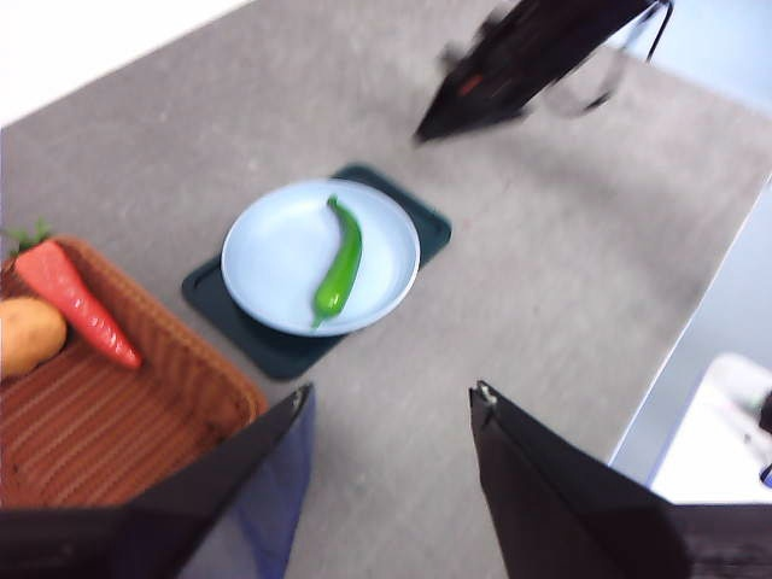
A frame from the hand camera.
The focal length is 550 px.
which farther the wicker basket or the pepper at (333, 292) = pepper
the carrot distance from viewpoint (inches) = 19
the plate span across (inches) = 8
